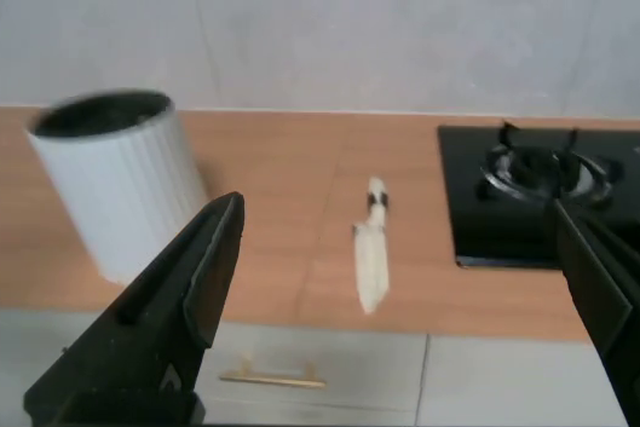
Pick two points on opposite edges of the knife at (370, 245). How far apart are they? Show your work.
Real size: about 4.2 cm
Opposite edges: (355, 245), (386, 245)
Apparent size = 386 - 355 = 31 px
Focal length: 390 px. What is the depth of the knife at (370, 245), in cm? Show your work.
Distance = focal length * real size / apparent size = 390 * 4.2 / 31 = 52.8 cm
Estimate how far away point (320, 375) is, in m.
0.545
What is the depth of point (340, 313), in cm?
45.0
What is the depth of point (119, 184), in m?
0.400
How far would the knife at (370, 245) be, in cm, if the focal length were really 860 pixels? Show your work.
Distance = focal length * real size / apparent size = 860 * 4.2 / 31 = 116.5 cm
